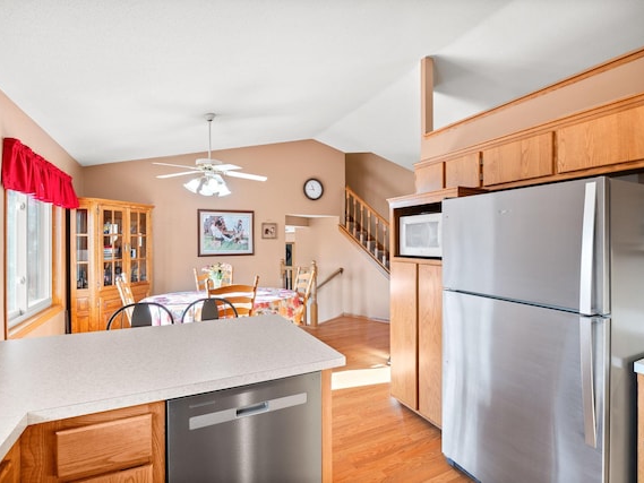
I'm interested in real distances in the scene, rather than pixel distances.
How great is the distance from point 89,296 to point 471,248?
4.37 meters

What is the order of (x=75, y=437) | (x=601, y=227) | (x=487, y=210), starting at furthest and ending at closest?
(x=487, y=210) > (x=601, y=227) > (x=75, y=437)

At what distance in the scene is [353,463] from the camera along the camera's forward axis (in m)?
2.18

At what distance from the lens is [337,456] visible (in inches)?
88.4

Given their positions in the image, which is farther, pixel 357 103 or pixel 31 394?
pixel 357 103

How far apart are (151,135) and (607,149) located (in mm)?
4150

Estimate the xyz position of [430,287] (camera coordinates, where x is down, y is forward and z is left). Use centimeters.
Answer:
(33, 254, -78)

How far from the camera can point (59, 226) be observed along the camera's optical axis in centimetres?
409

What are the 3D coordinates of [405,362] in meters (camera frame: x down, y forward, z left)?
(0.95, 2.80, -0.66)

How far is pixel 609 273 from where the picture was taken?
4.65 ft

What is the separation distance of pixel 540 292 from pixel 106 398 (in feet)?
5.66

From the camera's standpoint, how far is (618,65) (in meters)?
1.96

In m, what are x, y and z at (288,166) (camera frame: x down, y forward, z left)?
(-1.31, 6.23, 0.60)

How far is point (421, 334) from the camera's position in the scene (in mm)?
2617

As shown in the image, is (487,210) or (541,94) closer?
(487,210)

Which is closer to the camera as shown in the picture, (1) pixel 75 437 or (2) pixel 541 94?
(1) pixel 75 437

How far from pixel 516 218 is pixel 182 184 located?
4.91 meters

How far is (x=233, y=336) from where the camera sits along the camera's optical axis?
164 cm

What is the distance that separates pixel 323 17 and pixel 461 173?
4.69ft

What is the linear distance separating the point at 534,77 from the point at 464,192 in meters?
1.77

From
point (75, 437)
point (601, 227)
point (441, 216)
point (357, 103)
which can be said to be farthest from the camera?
point (357, 103)

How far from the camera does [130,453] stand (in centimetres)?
103

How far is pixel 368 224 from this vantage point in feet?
22.7
